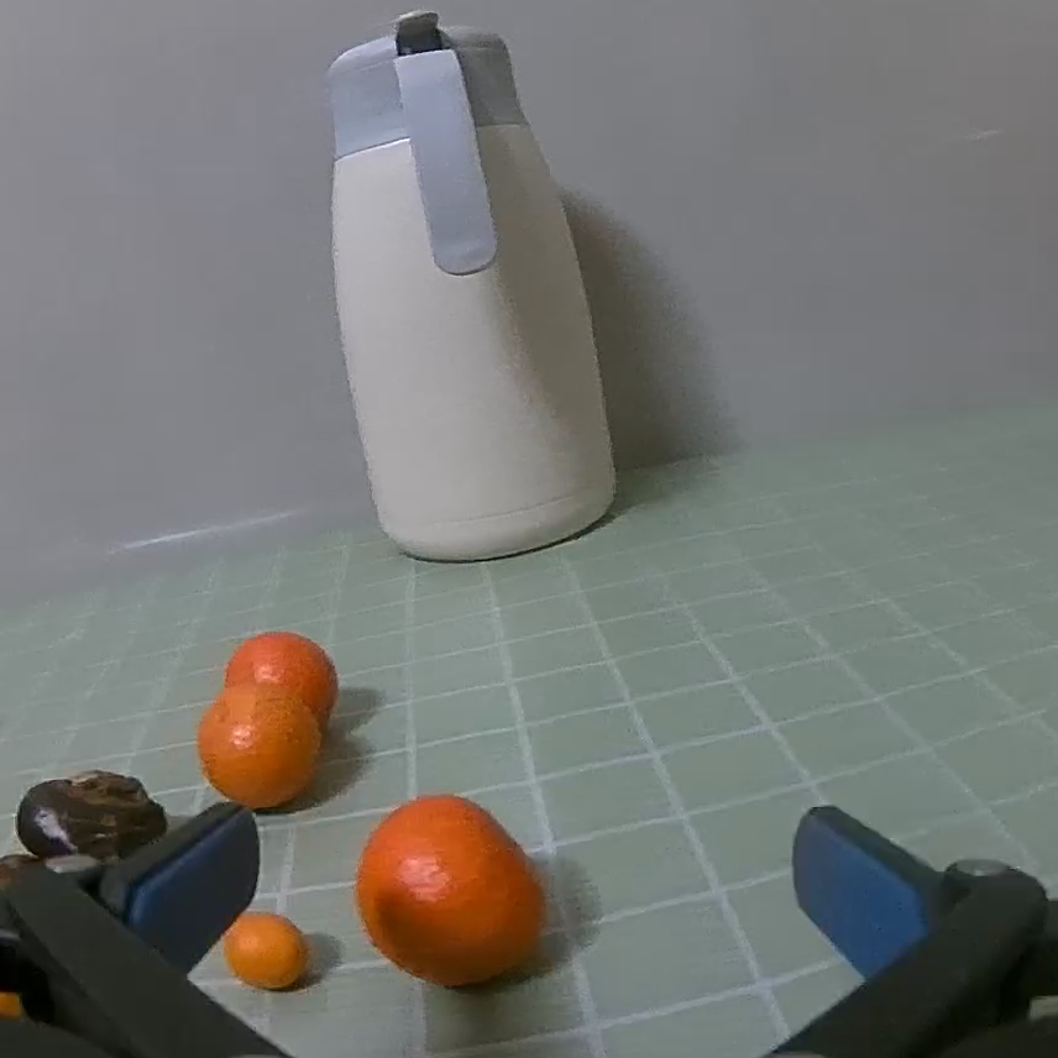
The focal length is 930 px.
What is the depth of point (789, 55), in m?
0.519
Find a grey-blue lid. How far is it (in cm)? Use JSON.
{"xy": [367, 105], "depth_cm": 40.5}
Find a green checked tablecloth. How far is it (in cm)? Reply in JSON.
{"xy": [986, 626], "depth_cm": 31.7}
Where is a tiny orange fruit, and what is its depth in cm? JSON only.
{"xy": [266, 949], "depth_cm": 20.4}
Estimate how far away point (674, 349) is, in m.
0.581
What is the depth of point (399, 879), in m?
0.189
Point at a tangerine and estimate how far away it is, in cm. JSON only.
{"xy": [449, 888], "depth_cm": 18.7}
